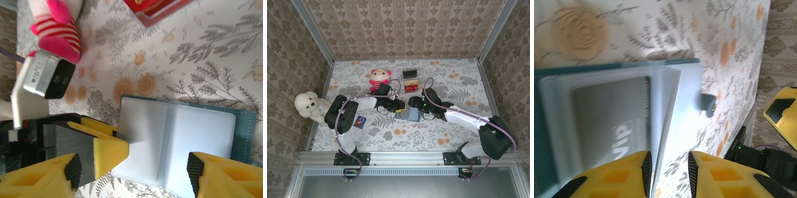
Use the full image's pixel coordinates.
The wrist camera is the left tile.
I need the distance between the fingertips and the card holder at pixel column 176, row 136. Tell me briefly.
About 89 millimetres straight-line.
